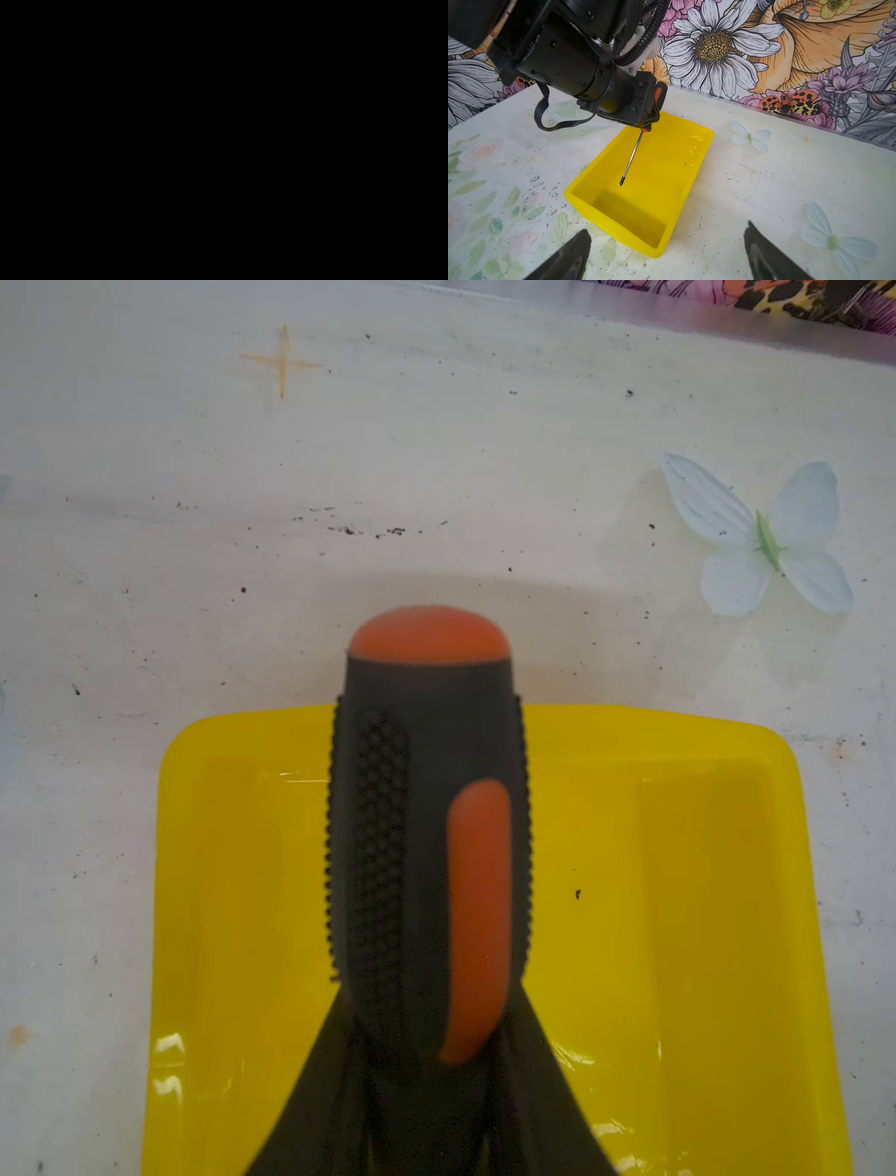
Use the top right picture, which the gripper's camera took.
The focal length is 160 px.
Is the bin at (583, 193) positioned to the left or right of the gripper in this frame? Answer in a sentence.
To center on the bin at (583, 193), the arm must translate left.
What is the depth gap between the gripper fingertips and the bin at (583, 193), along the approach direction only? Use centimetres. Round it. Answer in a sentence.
In the pointing direction, the distance still to close between the jaws and the bin at (583, 193) is 15 centimetres.
